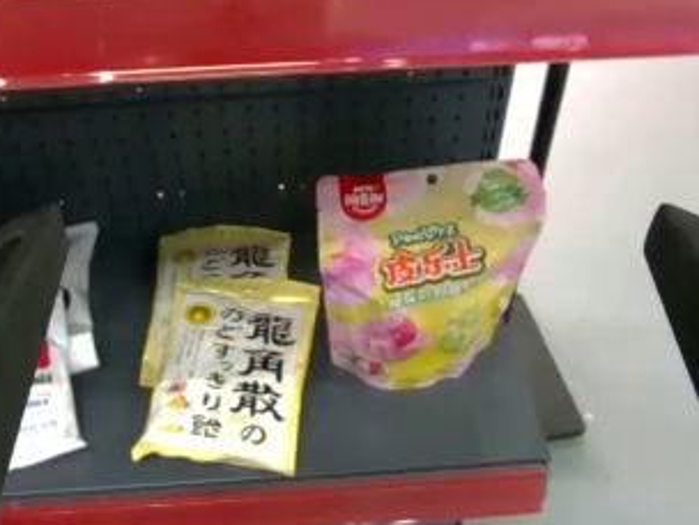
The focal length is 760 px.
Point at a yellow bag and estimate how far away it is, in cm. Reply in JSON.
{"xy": [228, 394], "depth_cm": 62.7}
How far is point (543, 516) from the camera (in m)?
1.114
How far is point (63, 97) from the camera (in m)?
0.690
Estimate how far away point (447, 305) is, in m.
0.603
